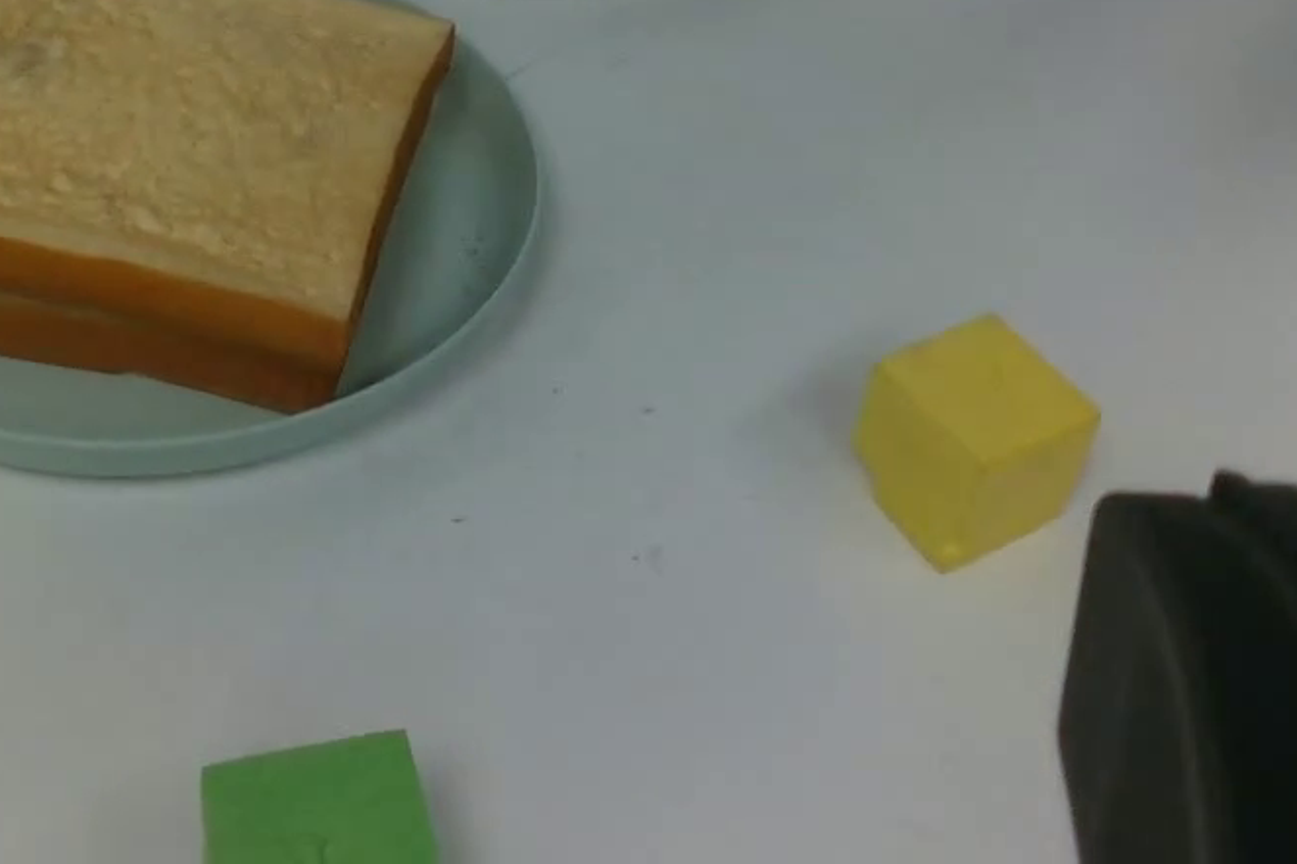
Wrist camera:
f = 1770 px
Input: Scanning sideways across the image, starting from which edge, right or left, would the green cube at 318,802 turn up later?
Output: Right
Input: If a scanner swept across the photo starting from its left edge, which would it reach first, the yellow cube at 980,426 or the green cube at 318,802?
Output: The green cube
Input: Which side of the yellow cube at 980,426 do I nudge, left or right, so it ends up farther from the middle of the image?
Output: Left
